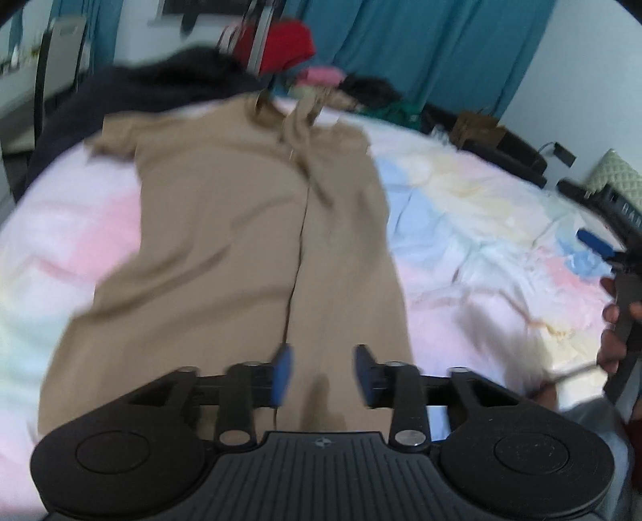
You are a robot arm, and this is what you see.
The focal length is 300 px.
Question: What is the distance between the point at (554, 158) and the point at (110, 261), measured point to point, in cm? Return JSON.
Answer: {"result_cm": 209.9}

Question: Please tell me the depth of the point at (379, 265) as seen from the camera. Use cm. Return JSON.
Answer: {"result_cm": 30.3}

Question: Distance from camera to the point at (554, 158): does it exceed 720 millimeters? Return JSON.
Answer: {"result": true}

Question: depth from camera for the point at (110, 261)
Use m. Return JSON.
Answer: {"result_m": 0.236}

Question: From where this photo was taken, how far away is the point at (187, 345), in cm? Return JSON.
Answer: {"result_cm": 21.0}

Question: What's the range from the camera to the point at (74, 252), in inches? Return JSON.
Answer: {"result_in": 8.8}

